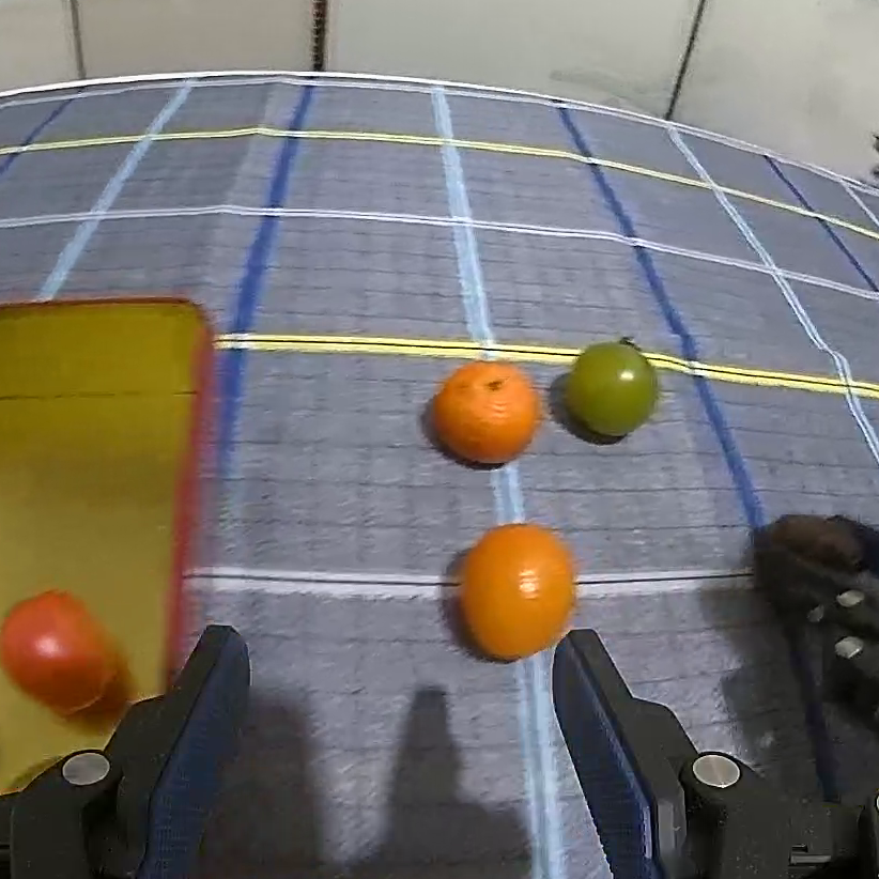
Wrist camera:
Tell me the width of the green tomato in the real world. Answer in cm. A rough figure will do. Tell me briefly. The green tomato measures 4 cm across.
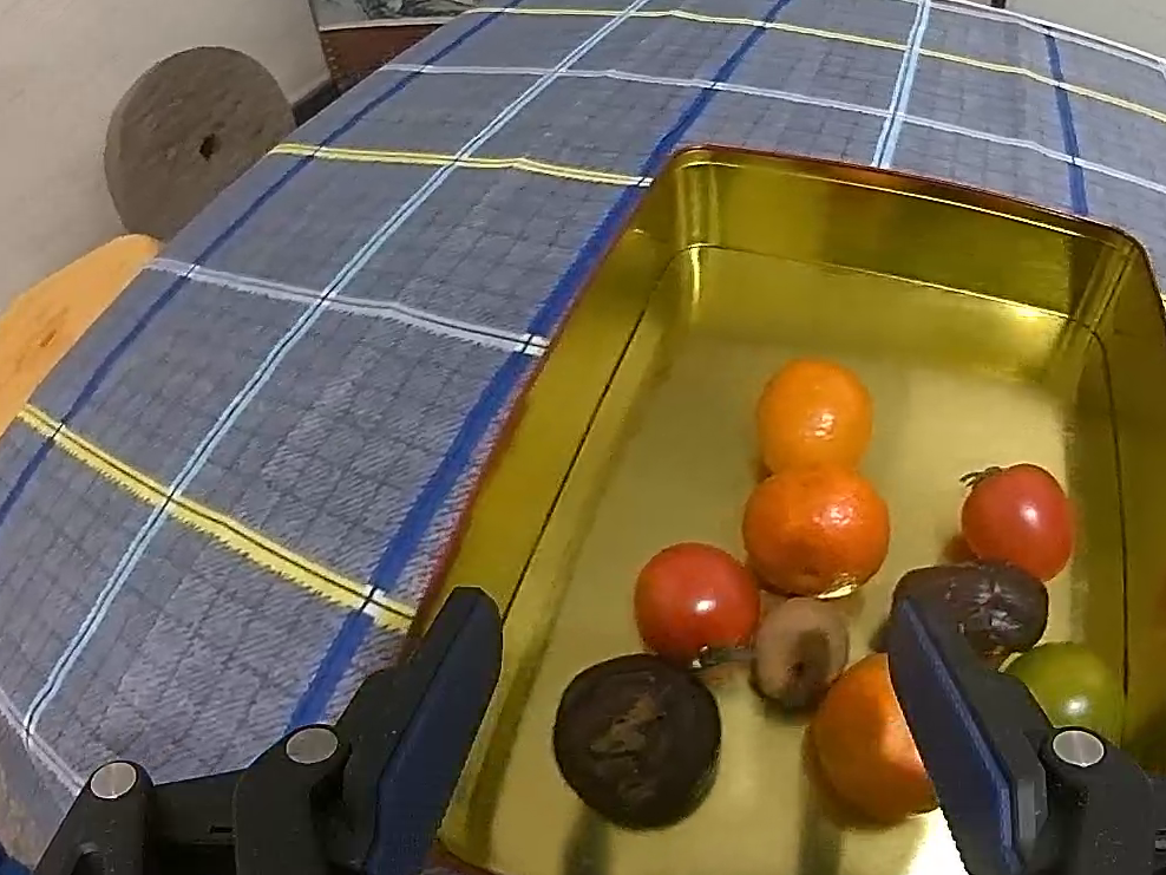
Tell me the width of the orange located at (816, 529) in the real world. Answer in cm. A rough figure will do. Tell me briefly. The orange located at (816, 529) measures 4 cm across.
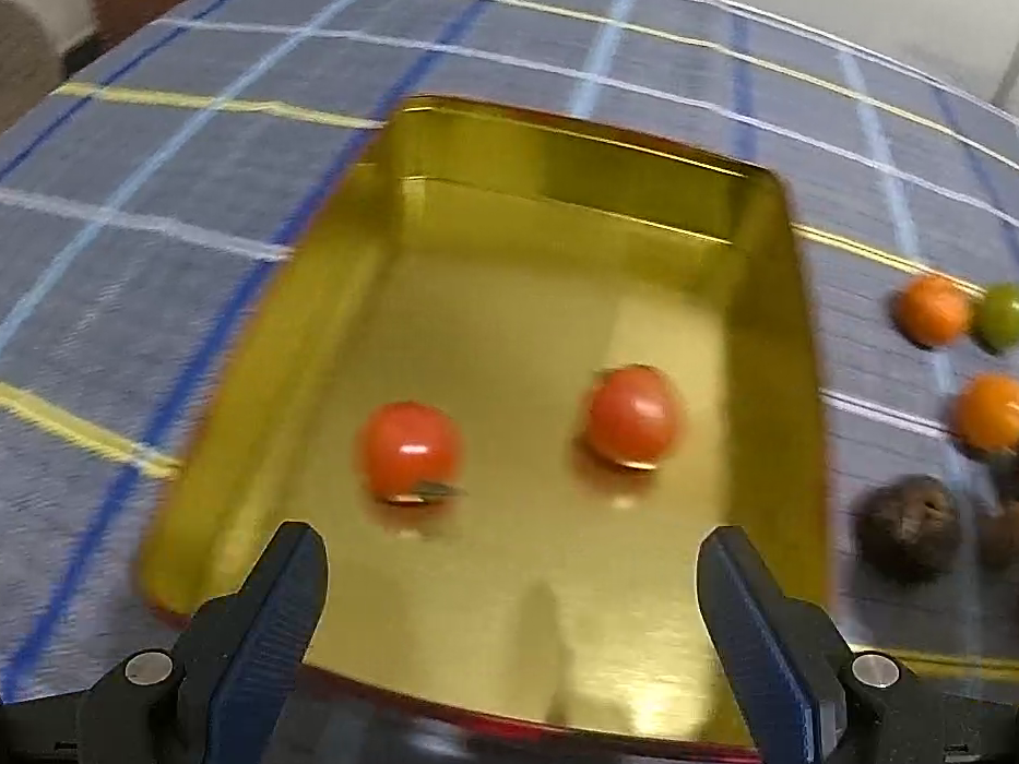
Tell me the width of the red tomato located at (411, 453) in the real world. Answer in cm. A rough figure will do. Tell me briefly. The red tomato located at (411, 453) measures 3 cm across.
